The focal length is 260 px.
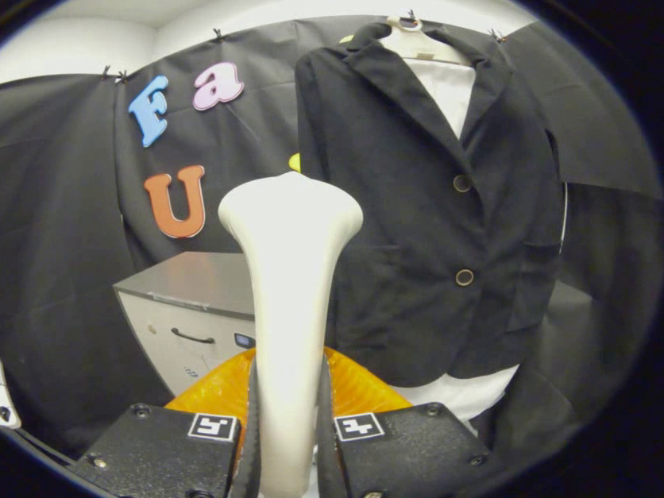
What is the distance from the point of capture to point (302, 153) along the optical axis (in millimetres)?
344

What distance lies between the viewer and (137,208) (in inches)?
31.88

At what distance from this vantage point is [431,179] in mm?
281

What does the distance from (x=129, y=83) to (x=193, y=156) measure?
637mm

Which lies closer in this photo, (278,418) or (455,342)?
(278,418)

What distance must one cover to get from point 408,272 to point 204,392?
0.907 feet

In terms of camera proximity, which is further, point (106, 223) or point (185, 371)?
point (106, 223)

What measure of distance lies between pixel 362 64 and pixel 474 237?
29.7 centimetres

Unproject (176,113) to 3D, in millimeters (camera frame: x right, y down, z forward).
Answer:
(-558, -593, 697)

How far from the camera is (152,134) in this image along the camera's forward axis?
71.7cm

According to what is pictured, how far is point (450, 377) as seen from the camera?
34.3 cm

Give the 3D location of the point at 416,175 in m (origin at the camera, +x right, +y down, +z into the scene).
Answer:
(0.104, -0.100, 0.284)

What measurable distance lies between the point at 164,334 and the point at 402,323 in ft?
1.73

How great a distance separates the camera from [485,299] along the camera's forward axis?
0.30m

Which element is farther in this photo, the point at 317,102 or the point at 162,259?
the point at 162,259

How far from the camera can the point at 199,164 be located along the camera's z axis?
2.558 ft

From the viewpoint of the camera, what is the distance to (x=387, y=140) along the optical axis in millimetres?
282

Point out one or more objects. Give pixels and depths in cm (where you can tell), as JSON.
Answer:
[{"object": "grey cabinet", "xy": [190, 306], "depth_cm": 41.6}, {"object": "dark jacket", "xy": [436, 219], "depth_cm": 29.1}, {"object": "white shirt", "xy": [451, 92], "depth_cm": 26.1}, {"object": "cable", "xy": [42, 445]}, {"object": "hanger", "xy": [425, 40]}, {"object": "garment steamer", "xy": [288, 275], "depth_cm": 12.3}]
